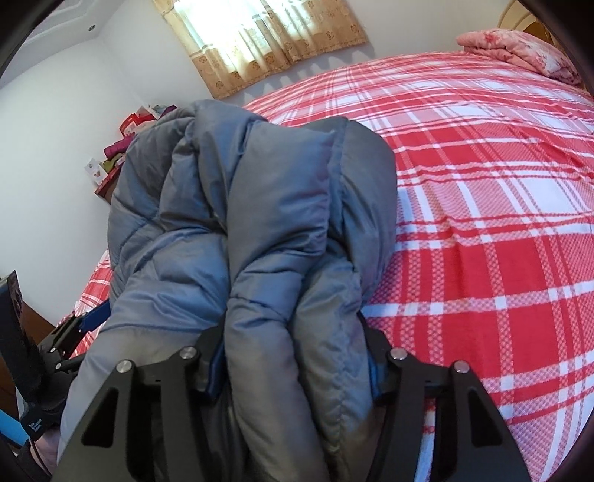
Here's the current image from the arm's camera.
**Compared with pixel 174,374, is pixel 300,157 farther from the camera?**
Yep

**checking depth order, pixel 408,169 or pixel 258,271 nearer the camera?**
Pixel 258,271

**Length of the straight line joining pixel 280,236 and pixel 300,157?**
4 cm

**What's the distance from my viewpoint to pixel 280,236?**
9 cm

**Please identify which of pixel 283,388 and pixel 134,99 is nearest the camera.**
Pixel 283,388

